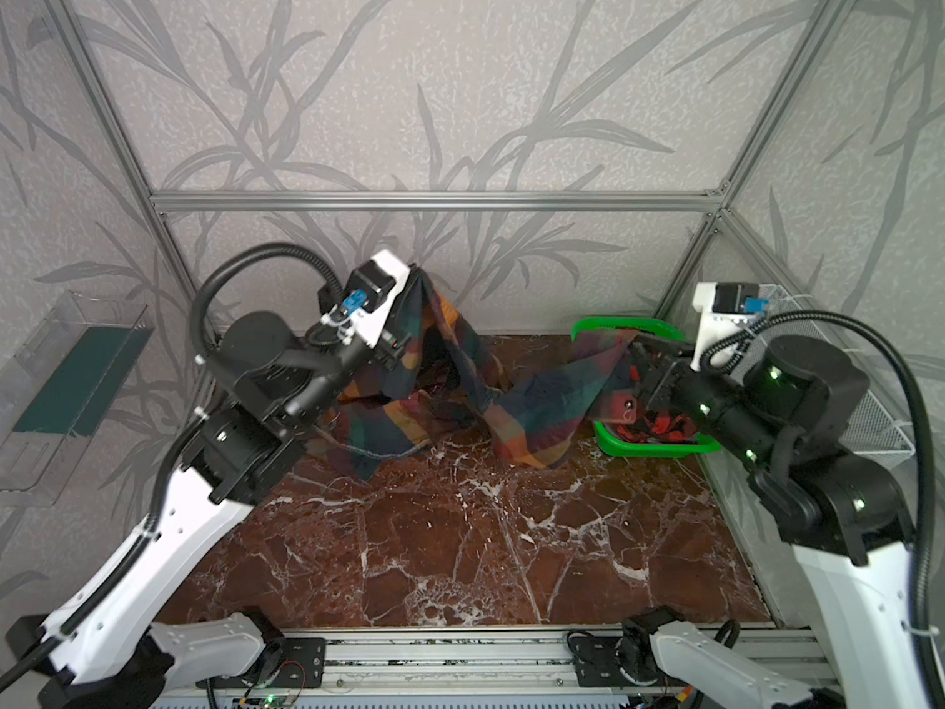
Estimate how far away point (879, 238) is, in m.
0.676
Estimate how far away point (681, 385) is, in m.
0.486
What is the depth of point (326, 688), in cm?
74.1
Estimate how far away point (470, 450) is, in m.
1.026
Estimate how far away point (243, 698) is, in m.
0.712
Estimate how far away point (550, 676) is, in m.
0.749
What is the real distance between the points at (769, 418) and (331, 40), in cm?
83.7
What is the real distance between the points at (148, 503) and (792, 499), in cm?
109.0
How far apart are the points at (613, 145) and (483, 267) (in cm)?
37.0
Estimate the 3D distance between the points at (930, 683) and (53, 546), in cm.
104.9
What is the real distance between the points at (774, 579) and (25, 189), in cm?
144.1
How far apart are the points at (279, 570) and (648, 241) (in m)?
1.068
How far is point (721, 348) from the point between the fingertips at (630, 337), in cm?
13.0
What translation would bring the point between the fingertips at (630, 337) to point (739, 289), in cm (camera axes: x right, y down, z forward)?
4.1, -3.4, -13.4
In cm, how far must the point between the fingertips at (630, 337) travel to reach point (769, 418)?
20.1
